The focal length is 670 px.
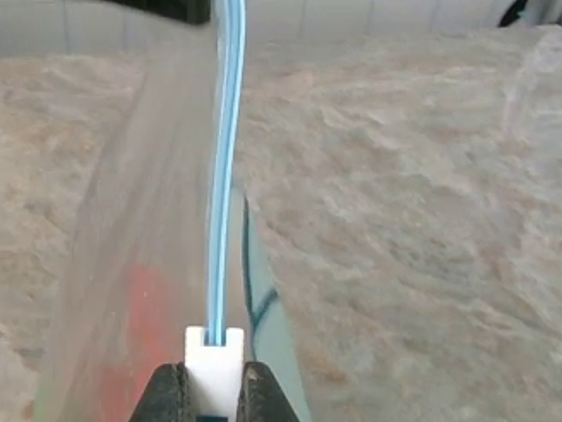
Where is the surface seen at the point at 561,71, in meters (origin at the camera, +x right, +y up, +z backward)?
(0.295, 0.150, -0.739)

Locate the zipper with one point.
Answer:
[228,122]

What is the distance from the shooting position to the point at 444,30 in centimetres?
85.3

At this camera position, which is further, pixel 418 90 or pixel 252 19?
pixel 252 19

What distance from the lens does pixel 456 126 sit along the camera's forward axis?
64.2 cm

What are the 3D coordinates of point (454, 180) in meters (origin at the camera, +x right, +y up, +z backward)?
(0.144, 0.026, -0.584)

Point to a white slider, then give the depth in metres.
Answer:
[213, 357], 0.095 metres

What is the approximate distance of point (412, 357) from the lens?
17.66 inches

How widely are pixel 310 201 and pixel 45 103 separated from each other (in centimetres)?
26.1

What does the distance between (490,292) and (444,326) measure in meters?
0.051

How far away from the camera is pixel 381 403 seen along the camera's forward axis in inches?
16.60

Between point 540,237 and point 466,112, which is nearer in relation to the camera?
point 540,237

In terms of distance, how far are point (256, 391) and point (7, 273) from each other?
1.351 feet

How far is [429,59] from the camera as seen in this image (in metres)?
0.728

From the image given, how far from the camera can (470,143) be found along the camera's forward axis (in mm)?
626

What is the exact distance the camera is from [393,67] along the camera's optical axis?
705 millimetres

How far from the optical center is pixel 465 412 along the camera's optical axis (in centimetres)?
42.5

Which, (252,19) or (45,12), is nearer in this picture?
(45,12)

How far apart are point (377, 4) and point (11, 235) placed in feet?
1.703
